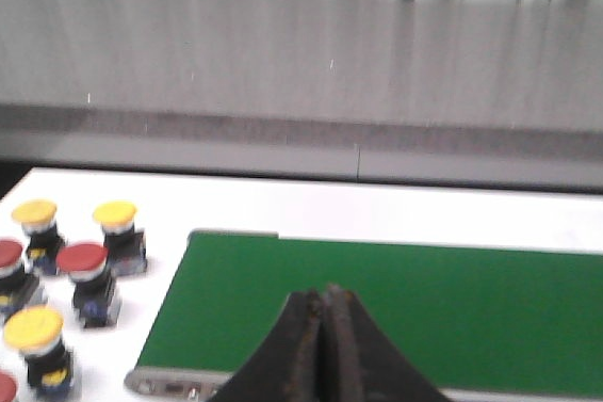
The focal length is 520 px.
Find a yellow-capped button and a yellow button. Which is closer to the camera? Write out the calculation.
Yellow-capped button: at (112, 213), depth ≈ 47.3 cm
Yellow button: at (34, 327), depth ≈ 36.5 cm
Depths: 36.5 < 47.3
Closer: yellow button
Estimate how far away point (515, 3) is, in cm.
105.4
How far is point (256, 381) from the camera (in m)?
0.076
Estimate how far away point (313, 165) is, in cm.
65.1
